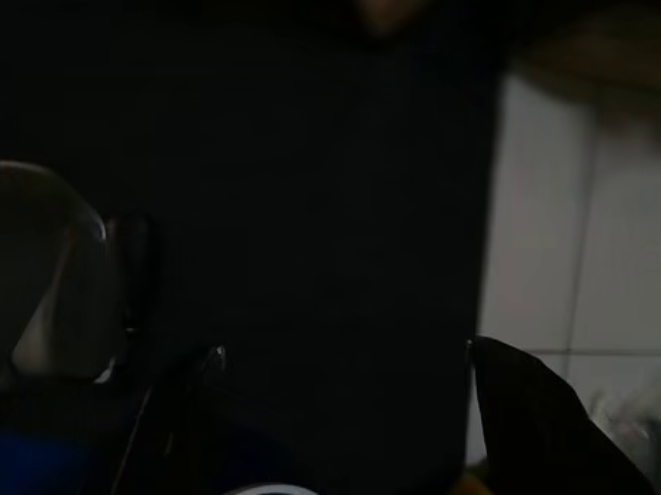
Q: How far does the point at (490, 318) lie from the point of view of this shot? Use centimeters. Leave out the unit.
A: 70.2
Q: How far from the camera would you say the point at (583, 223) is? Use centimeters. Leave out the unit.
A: 74.0
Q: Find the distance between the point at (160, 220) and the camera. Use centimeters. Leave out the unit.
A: 57.7
